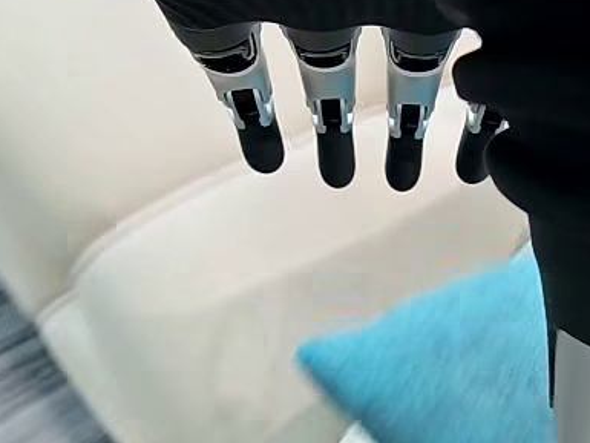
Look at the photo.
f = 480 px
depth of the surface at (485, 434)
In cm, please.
19.0cm
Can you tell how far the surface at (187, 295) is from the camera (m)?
0.311m
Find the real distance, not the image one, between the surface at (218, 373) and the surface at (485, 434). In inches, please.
7.0in
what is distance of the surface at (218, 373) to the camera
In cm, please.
31.1cm
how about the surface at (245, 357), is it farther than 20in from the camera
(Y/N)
N
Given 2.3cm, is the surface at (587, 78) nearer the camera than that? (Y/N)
N
